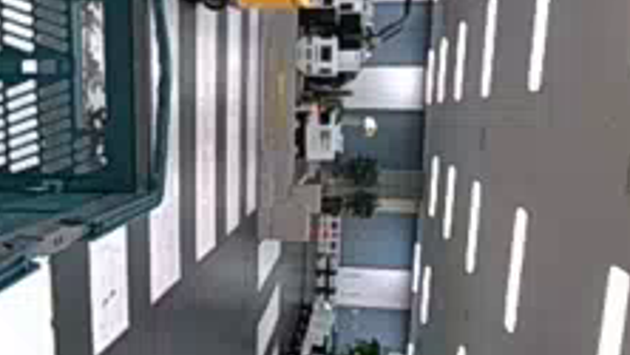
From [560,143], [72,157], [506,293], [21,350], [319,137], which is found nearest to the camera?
[72,157]

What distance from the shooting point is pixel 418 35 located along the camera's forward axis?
12.935 meters

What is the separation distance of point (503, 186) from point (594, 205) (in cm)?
268.9

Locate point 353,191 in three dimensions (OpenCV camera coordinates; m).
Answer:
(0.752, 0.323, 13.120)

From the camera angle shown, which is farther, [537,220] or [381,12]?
[381,12]

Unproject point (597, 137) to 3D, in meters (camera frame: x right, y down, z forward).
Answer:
(1.934, -0.258, 4.612)

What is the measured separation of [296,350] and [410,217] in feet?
14.055

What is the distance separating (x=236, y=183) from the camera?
538.1 centimetres

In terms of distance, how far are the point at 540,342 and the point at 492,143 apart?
3.127 meters

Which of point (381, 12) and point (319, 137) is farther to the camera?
point (381, 12)

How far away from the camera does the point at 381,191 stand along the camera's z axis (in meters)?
13.074

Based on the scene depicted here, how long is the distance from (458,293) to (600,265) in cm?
498.4

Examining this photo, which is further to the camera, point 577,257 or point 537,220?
point 537,220

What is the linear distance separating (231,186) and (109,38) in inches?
186.03

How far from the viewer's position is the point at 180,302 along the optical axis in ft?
12.052

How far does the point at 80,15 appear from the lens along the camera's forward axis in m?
0.430

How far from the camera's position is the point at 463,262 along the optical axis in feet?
29.398

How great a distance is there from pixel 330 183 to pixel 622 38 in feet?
29.582

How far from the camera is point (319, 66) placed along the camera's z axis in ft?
29.893

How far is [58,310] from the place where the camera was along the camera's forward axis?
2099 millimetres

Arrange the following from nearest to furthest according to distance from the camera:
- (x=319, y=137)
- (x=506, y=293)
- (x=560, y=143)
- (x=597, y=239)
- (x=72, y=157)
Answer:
(x=72, y=157) < (x=597, y=239) < (x=560, y=143) < (x=506, y=293) < (x=319, y=137)

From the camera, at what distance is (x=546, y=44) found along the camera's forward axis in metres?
6.014

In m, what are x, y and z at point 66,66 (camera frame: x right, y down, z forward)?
(-0.176, -0.079, 0.426)
